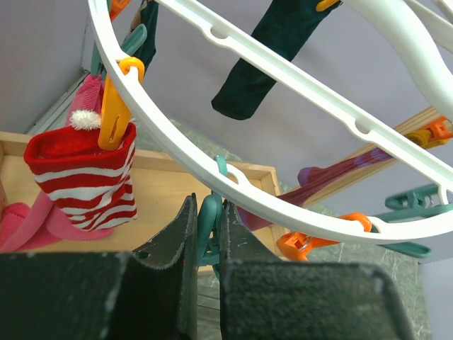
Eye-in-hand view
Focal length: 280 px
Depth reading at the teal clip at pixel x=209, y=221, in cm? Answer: 12.8 cm, roughly.
